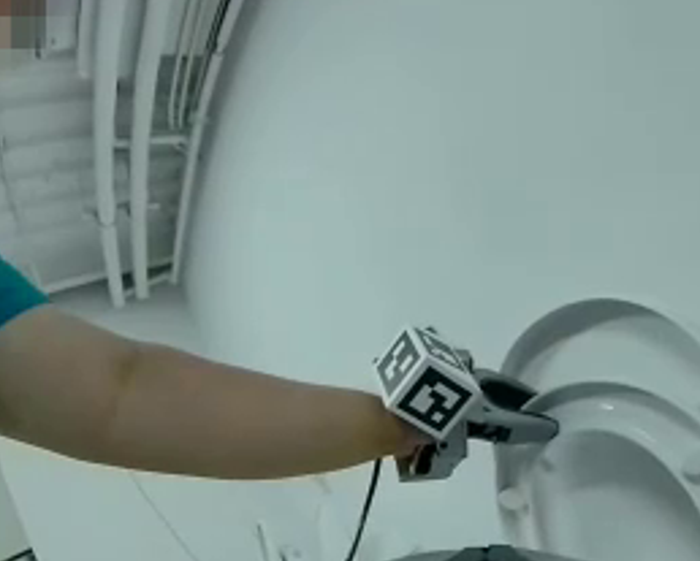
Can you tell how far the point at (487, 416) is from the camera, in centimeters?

37.2 centimeters

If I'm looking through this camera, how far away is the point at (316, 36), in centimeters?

119.1 centimeters

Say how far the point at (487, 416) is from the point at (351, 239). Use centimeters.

87.5 centimeters

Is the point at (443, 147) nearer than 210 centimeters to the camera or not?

yes

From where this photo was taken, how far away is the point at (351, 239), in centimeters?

120.1 centimeters

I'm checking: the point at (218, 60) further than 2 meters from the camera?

no

